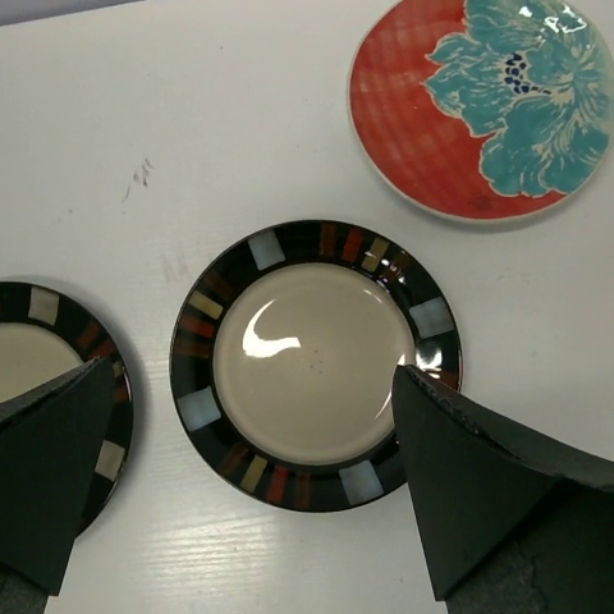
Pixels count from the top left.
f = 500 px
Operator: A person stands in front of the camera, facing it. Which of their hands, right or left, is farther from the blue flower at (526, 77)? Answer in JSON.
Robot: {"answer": "right"}
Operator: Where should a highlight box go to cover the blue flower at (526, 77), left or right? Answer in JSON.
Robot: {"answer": "right"}
